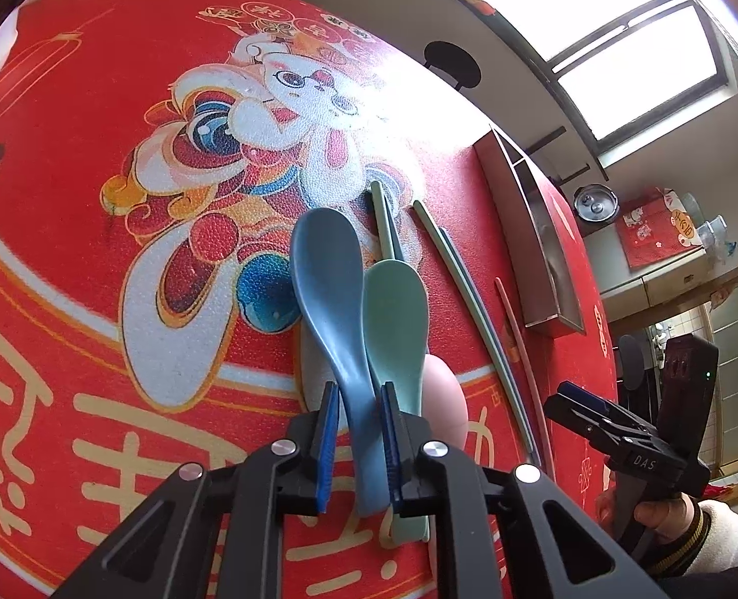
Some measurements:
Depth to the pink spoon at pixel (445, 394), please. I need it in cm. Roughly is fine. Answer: 15 cm
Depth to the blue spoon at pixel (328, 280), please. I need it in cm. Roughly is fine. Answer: 14 cm
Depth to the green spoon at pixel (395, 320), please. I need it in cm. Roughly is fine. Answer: 15 cm
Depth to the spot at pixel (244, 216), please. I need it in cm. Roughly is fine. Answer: 14 cm
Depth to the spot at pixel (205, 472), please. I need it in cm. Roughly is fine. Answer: 6 cm
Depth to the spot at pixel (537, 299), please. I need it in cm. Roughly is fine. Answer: 26 cm
